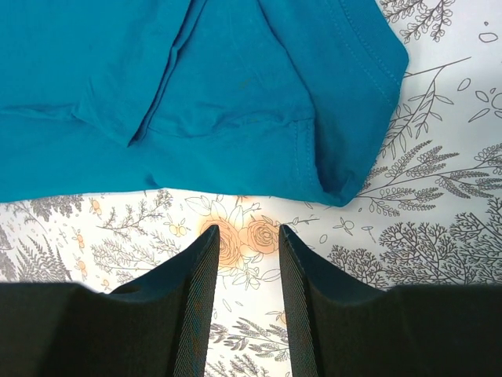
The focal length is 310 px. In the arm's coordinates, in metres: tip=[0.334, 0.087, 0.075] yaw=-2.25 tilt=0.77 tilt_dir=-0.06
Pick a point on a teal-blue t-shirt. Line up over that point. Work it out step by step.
Teal-blue t-shirt: pixel (236, 97)
Where the gripper would land: (291, 202)
Error right in the image ≈ -0.044 m
Error up in the image ≈ 0.064 m
Image right, in the arm's axes = (cos(yaw), sin(yaw)) = (cos(-2.25), sin(-2.25)) = (-0.628, -0.778)
Image up, in the arm's axes = (-sin(yaw), cos(yaw)) = (0.778, -0.628)
Move = error right × image right + error up × image up = -0.044 × (-0.628, -0.778) + 0.064 × (0.778, -0.628) = (0.077, -0.006) m
Goal = tip + move = (0.334, 0.087) + (0.077, -0.006) = (0.411, 0.081) m
Distance to move = √(0.077² + (-0.006)²) = 0.077 m
Lined up before moving (within 0.02 m)? 0.077 ≥ 0.02, so no
